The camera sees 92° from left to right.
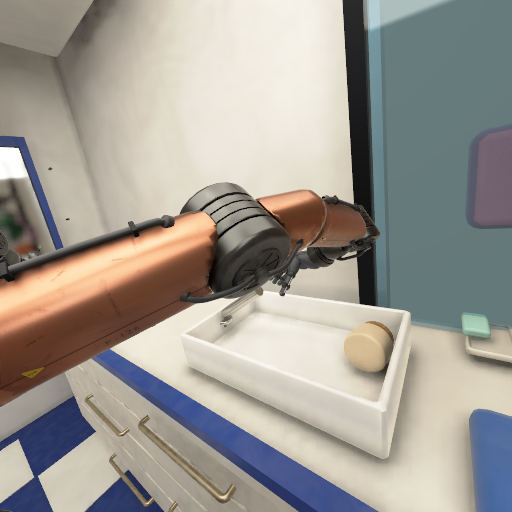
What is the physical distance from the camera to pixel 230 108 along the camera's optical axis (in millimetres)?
1044

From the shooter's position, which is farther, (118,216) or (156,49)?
(118,216)

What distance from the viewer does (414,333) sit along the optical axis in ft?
2.237

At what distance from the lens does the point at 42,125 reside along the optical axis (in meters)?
1.760

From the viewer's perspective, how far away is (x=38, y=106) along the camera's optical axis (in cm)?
174.0

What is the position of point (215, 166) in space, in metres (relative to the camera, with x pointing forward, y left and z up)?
(1.187, 0.196, 0.432)

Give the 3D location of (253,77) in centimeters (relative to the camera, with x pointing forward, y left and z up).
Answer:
(94.4, 1.0, 68.6)

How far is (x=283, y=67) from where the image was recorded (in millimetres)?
868

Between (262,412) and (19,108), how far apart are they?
2385mm

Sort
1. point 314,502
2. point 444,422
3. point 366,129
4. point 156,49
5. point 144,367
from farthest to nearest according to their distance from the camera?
point 156,49
point 144,367
point 366,129
point 444,422
point 314,502

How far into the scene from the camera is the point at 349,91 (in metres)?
0.643

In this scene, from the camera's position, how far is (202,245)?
0.204 metres

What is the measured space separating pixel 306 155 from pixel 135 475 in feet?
5.478

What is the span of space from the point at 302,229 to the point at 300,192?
0.051m

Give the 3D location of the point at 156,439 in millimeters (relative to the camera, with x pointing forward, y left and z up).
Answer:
(677, 274, -505)

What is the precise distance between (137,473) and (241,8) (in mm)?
2016

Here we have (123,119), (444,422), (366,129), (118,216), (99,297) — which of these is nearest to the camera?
(99,297)

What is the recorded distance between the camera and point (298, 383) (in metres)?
0.444

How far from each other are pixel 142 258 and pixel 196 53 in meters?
1.255

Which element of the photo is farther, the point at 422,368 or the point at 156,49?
the point at 156,49

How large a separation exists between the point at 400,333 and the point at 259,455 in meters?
0.360

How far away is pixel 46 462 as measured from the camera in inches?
56.68

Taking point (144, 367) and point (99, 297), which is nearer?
point (99, 297)
